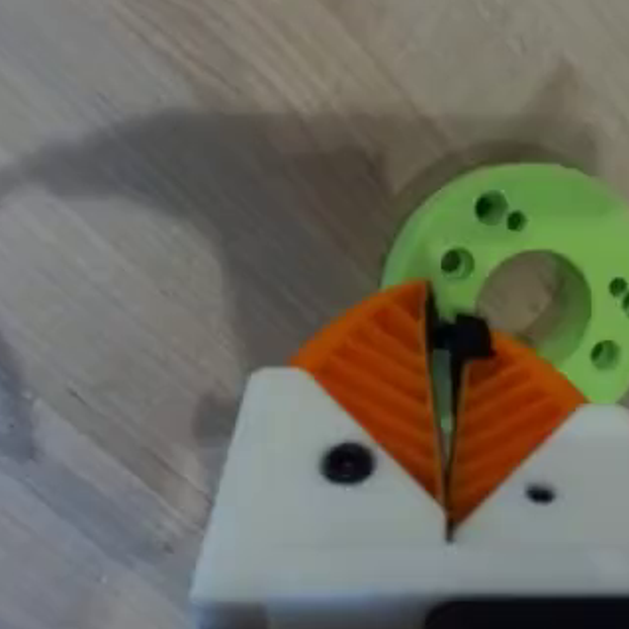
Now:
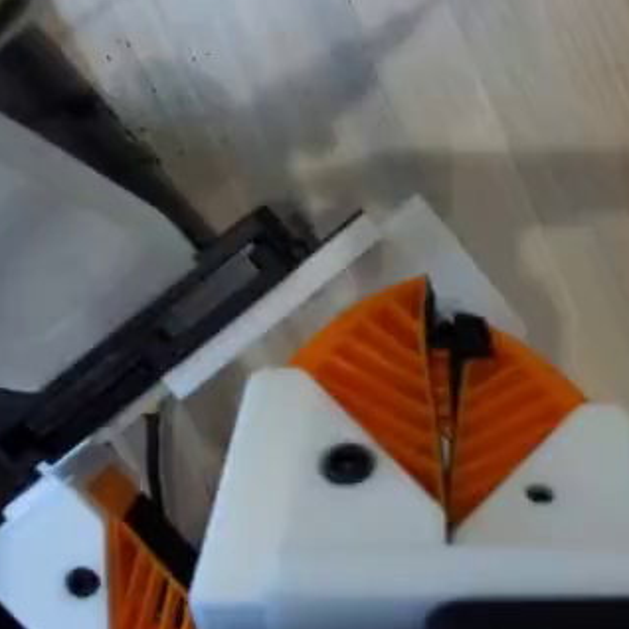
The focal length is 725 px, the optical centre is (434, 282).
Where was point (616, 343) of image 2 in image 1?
[238, 296]
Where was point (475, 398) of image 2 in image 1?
on the gripper
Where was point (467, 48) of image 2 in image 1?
out of view
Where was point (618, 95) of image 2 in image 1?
out of view
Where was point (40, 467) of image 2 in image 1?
out of view
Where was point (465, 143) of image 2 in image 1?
out of view
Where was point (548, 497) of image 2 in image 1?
on the gripper
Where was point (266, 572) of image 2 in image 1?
on the gripper
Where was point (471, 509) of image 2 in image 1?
on the gripper
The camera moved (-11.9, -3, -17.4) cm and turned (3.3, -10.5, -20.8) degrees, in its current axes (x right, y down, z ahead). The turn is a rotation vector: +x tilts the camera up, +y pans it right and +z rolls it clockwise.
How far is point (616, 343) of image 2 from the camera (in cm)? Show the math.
In image 1: (238, 296)
Lens distortion: small
Without the rotation = (238, 296) rotated by (-3.3, 10.5, 20.8) degrees = (373, 291)
Disparity in x = 373 − 616 = -243 px
Pixels from centre = 373 − 434 = -61 px
Depth = (focal length × move right − pixels from centre × move ahead) ÷ disparity = (725 × (-11.9) − (-61) × (-17.4)) ÷ (-243) = (-8627.5 − 1061.4) ÷ (-243) = -9688.9 ÷ (-243) = 39.9 cm
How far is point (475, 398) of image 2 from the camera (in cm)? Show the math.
In image 1: it moves with the camera, so can't triangulate
Depth ≈ 16.9 cm
